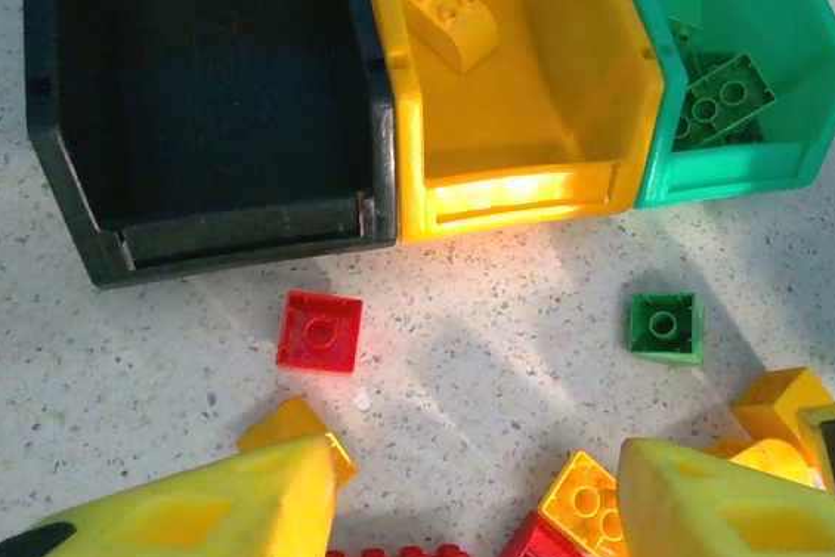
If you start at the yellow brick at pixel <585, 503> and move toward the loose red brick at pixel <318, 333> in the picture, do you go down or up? up
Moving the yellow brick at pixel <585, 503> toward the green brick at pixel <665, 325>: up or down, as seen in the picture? up
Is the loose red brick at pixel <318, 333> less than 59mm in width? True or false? True
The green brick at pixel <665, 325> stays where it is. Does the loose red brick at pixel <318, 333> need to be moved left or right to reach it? right
